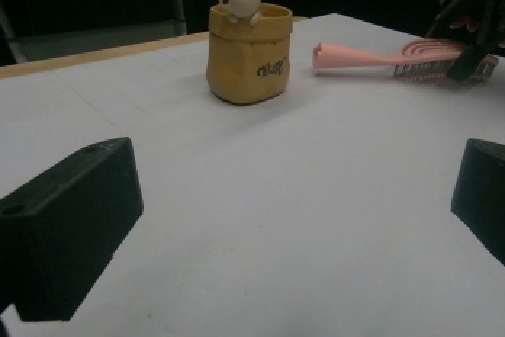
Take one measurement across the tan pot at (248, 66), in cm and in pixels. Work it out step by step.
Physical size ≈ 7.4 cm
Opposite edges: (209, 51), (287, 55)
Apparent size = √((287 - 209)² + (55 - 51)²) = 78 px
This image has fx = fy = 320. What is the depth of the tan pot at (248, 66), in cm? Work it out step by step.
Distance = focal length × physical size / apparent size = 320 × 7.4 / 78 = 30.4 cm
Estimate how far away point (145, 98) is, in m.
0.305
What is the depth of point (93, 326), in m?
0.133
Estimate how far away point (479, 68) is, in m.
0.378
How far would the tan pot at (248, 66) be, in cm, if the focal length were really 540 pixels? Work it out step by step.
Distance = focal length × physical size / apparent size = 540 × 7.4 / 78 = 51.2 cm
